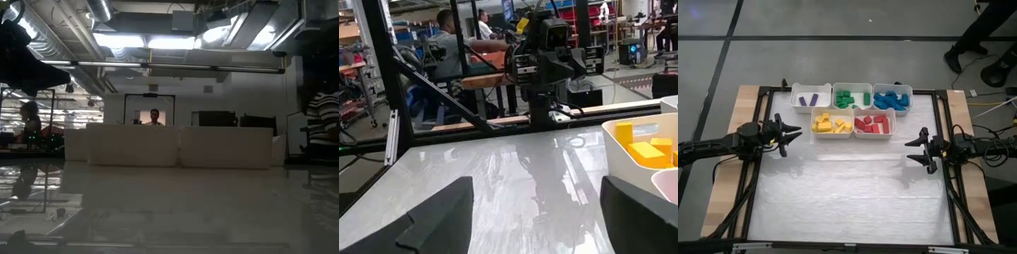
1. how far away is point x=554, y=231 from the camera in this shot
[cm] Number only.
38.0
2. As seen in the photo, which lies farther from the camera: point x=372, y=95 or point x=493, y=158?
point x=372, y=95
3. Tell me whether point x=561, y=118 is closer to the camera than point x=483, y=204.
nope
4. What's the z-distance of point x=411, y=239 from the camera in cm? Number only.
6.1
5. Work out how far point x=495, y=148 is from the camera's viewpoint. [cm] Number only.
72.1
